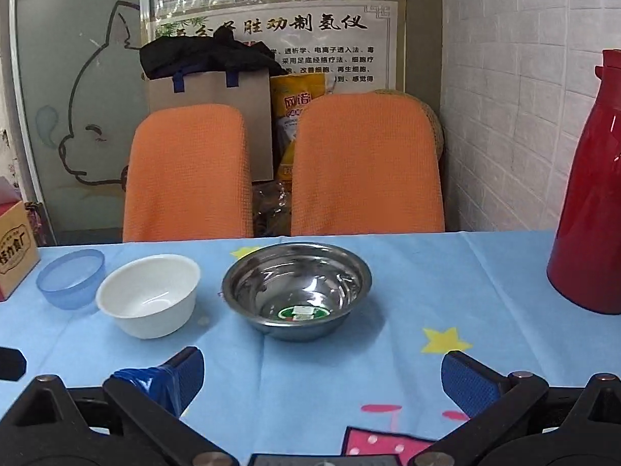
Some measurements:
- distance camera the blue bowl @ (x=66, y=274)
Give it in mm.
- 424 mm
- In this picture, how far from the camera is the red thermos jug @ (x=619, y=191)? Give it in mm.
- 309 mm
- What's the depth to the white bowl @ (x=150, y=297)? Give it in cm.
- 40.2 cm
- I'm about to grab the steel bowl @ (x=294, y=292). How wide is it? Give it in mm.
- 137 mm
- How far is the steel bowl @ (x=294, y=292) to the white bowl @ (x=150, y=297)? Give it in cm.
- 17.0 cm
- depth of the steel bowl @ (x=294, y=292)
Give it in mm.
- 400 mm
